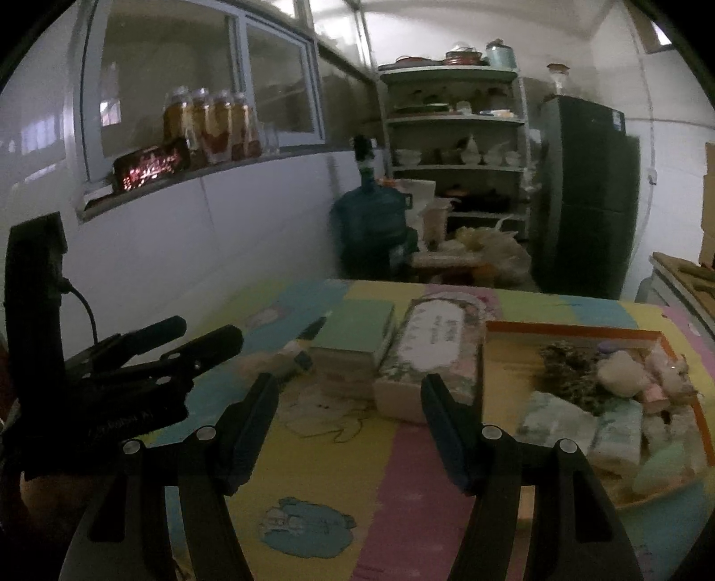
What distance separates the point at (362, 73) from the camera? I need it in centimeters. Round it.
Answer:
143
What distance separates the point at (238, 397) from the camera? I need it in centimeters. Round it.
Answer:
30
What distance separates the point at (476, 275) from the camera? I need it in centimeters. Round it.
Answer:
93
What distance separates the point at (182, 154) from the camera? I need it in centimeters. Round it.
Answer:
37
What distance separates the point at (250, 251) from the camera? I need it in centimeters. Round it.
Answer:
60
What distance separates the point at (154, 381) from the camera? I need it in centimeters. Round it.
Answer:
10
